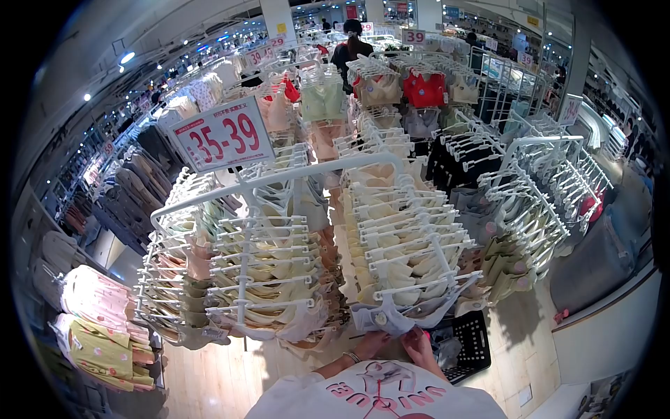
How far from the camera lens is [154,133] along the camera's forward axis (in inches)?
78.14

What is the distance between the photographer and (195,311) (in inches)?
20.43

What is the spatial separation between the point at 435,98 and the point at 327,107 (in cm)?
79.7

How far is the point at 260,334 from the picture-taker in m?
0.457

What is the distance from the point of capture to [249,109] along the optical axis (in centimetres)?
32.9

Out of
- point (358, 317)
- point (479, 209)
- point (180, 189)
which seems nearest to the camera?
point (358, 317)

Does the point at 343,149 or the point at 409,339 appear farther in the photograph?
the point at 343,149

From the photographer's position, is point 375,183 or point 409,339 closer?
point 409,339

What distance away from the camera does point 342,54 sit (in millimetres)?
1547

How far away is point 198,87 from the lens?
259.6 centimetres

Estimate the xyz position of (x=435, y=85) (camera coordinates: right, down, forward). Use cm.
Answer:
(70.8, -96.5, 124.2)

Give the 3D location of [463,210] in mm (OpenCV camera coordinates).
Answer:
(411, -22, 626)

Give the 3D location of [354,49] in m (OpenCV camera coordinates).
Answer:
(0.136, -1.480, 1.475)

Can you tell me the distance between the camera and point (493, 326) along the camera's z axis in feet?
3.858

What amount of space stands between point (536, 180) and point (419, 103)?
40.06 inches

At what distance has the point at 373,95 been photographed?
1255mm

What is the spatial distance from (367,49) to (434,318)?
79.76 inches

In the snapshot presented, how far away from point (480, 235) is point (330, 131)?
1264 mm

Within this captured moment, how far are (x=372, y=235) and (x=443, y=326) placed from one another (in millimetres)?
1225

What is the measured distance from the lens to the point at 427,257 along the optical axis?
1.711ft

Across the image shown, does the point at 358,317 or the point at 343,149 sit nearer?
the point at 358,317

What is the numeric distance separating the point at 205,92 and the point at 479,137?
3992 millimetres

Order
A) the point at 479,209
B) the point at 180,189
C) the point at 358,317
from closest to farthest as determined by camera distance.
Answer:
the point at 358,317 → the point at 479,209 → the point at 180,189
